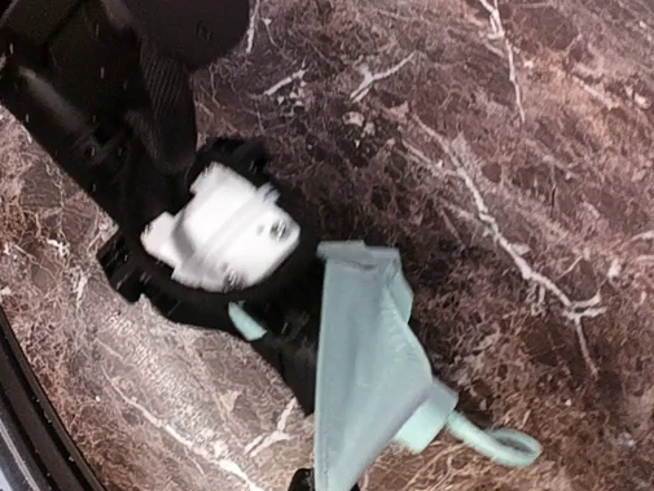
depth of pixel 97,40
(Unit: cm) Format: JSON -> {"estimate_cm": 11.2}
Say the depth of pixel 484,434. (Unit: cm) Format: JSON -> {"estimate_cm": 23.6}
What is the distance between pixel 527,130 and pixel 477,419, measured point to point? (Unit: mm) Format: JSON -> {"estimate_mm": 215}
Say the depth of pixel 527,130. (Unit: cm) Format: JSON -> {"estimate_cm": 31.2}
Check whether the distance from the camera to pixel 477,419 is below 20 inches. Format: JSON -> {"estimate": true}
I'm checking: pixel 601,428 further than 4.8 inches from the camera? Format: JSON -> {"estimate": true}
